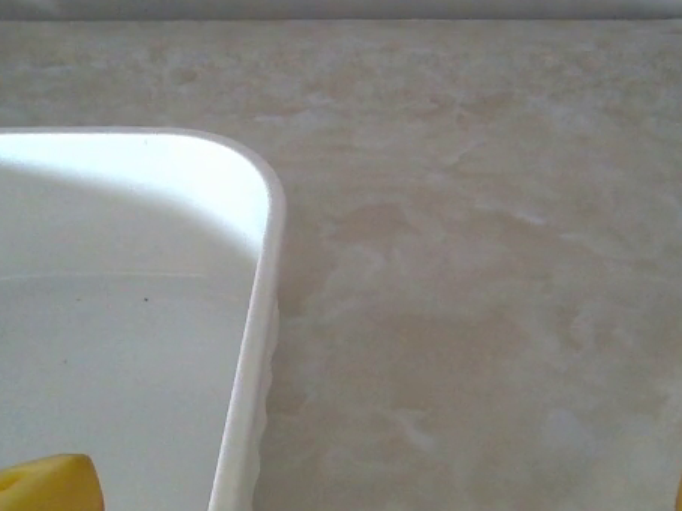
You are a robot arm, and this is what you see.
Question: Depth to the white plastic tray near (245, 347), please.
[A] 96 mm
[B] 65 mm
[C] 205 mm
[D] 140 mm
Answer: D

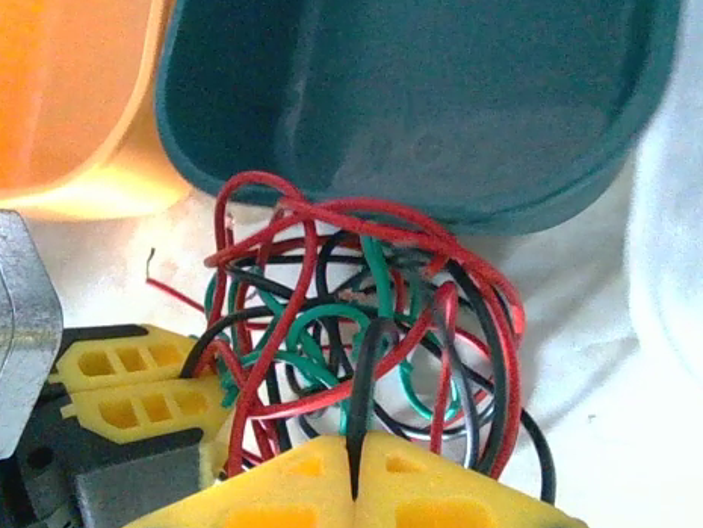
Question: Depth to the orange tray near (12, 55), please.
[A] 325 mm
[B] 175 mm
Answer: A

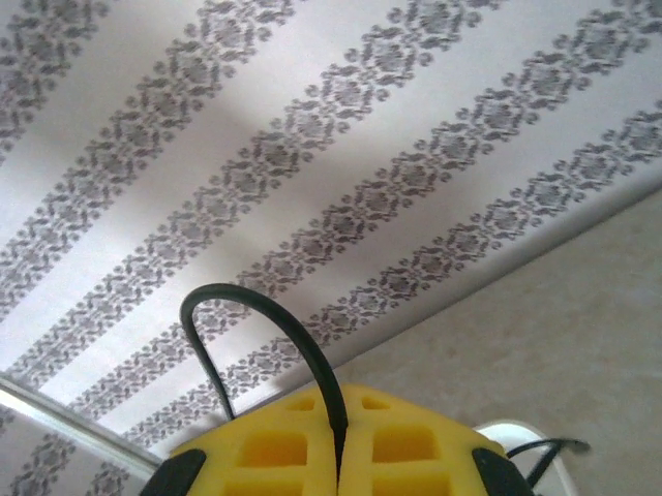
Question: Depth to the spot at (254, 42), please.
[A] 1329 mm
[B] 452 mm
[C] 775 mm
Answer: B

